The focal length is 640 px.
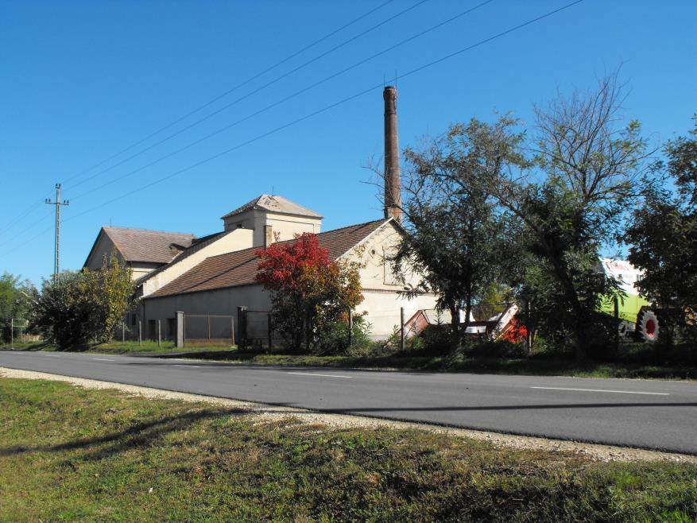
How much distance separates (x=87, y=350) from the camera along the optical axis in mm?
40844

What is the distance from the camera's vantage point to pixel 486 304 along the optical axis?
70.4ft

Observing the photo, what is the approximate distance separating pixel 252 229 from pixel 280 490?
168ft

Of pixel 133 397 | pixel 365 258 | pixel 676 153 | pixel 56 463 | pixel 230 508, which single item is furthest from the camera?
pixel 365 258

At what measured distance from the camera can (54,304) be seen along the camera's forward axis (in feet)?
148

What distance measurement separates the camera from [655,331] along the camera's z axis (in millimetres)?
17938

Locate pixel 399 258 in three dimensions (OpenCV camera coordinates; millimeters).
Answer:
(1632, -89, 20391)

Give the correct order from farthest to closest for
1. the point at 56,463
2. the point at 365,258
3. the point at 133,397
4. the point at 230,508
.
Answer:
the point at 365,258 > the point at 133,397 > the point at 56,463 > the point at 230,508

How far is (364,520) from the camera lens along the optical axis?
5.64 meters

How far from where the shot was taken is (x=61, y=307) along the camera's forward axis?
148 feet

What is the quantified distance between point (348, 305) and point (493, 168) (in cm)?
931

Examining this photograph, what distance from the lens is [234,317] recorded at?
3725cm

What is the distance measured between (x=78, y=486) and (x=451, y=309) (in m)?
14.1

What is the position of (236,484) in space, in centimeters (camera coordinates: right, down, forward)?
(-122, 242, 691)

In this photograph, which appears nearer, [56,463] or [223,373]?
[56,463]

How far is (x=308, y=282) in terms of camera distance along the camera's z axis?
83.7ft

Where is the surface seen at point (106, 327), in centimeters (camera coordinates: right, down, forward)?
(-1655, 454, 4353)

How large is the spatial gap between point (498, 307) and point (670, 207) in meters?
8.03

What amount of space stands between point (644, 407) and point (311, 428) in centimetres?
465

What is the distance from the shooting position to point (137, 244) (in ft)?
192

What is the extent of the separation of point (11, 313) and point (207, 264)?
3711 cm

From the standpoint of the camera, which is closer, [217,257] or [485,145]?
[485,145]
